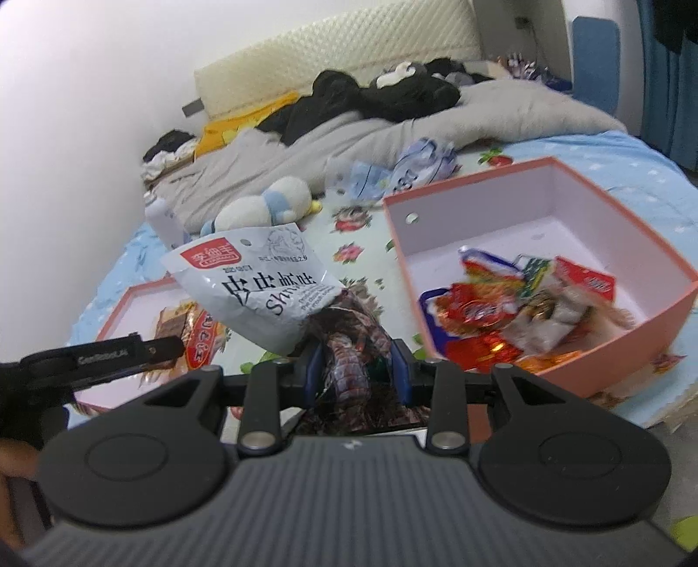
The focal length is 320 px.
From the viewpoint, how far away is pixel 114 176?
1459 millimetres

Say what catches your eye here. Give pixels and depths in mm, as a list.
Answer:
- grey shrimp bag (258, 288): 127 mm
- pink box (541, 205): 490 mm

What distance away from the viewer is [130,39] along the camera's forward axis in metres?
1.394

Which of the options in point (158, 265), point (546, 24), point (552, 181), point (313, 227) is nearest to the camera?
point (552, 181)

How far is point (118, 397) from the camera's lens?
444 millimetres

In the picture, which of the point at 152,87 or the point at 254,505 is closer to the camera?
the point at 254,505

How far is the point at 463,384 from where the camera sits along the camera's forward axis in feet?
0.260

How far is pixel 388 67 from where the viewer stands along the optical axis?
1.686 m

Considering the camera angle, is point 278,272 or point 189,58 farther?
point 189,58

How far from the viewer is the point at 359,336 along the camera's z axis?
0.129 meters

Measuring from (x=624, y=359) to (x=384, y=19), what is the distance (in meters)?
2.033

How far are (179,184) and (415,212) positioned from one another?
1008 mm

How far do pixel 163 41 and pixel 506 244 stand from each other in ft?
7.849

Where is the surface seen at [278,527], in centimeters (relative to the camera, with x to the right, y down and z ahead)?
(-1.1, 3.8, 3.5)

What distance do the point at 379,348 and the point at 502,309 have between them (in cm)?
27.6

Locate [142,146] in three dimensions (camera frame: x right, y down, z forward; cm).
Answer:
(-142.5, -83.0, 172.3)

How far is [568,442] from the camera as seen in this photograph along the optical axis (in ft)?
0.156

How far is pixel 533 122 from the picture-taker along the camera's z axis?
2.307 ft
